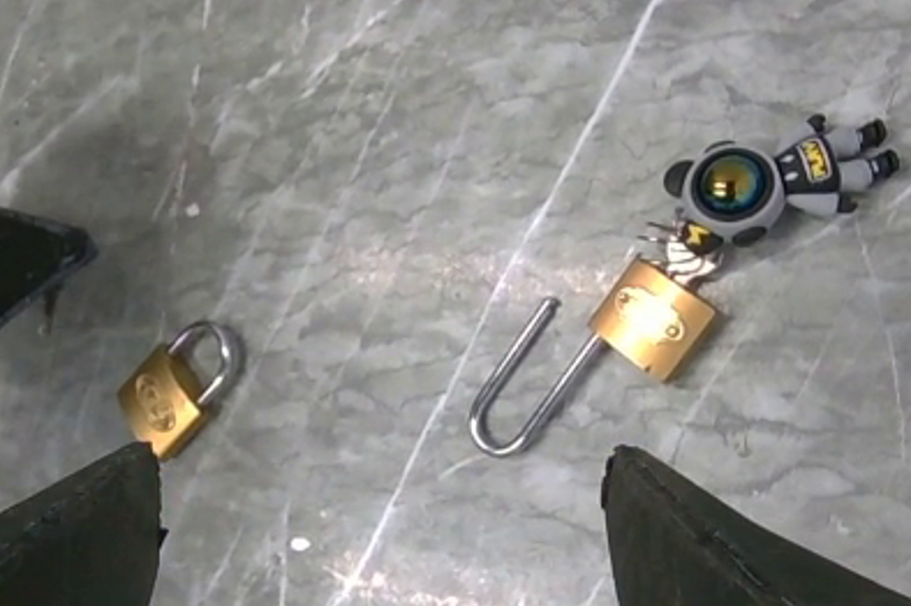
Question: which one's closer to the fingertips, the smaller brass padlock located at (653, 320) or the small stiff brass padlock located at (169, 403)?
A) the smaller brass padlock
B) the small stiff brass padlock
Answer: A

Question: Versus the astronaut keychain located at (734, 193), is the small stiff brass padlock located at (169, 403) further right or further left in the image?
A) left
B) right
Answer: A

Question: Relative to the photo, should the astronaut keychain be pushed down or up so it arrives at the smaller brass padlock located at (653, 320)?
A) down
B) up
Answer: A

